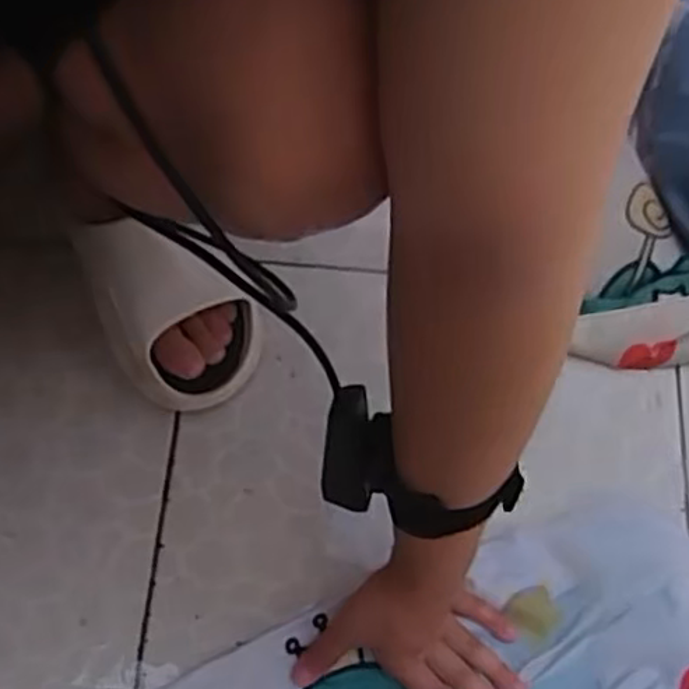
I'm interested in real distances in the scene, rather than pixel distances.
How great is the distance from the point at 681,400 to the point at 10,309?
0.56 meters

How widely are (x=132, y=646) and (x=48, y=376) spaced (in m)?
0.23

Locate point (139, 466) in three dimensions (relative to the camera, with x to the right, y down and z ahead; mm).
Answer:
(-162, 97, 618)

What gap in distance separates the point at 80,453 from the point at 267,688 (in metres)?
0.23

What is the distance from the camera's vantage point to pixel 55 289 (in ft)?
2.30

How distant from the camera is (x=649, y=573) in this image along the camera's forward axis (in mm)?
599

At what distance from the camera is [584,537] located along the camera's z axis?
618 millimetres

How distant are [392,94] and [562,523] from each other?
0.41 metres

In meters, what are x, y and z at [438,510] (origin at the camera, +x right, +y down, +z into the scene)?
(0.048, 0.089, 0.425)

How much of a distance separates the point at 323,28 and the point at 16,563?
0.45 metres

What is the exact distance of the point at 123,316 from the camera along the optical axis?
0.63 metres

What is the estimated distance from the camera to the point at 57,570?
22.46 inches

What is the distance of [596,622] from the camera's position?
580 millimetres

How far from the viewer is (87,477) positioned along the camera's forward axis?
0.61m

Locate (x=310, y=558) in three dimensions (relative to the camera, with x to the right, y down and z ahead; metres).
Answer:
(-0.026, 0.162, 0.591)

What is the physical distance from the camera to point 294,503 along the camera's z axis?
61.2cm

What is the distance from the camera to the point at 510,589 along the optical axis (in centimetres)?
58.5
